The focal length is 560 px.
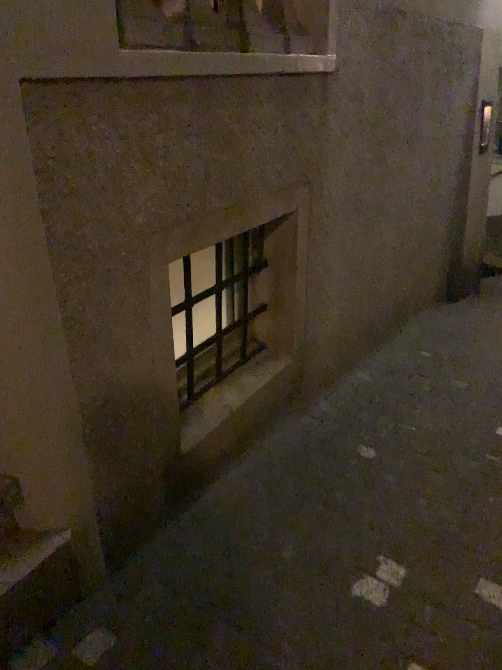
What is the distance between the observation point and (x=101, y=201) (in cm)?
135

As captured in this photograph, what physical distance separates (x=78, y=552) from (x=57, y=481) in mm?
260

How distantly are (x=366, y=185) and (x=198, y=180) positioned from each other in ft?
4.86

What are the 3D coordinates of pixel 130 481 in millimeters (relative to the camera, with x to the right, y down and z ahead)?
(-363, 468, 1690)

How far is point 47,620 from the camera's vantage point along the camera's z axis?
1.51 metres

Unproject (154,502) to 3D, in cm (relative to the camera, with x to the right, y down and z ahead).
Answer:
(-31, 56, 179)

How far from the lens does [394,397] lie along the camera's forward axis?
3.08 m

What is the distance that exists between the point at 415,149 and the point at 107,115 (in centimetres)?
273

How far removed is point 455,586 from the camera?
1.79 metres

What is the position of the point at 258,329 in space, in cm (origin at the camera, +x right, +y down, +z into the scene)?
(4, 1, 253)

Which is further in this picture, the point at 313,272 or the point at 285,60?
the point at 313,272

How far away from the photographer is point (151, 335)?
5.28ft

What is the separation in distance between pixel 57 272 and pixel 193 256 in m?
0.76

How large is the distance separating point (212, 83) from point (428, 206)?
2932 mm

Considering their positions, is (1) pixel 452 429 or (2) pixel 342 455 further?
(1) pixel 452 429

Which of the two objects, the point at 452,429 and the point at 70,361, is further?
the point at 452,429

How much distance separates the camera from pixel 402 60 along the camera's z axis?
2.99 meters

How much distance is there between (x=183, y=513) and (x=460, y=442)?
56.3 inches

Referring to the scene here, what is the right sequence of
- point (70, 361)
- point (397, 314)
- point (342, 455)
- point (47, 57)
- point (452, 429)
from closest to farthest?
1. point (47, 57)
2. point (70, 361)
3. point (342, 455)
4. point (452, 429)
5. point (397, 314)

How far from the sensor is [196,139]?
5.29ft

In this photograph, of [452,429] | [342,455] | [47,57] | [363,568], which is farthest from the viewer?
[452,429]

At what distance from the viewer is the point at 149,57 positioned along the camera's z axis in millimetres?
1365

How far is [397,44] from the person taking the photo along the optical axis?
112 inches
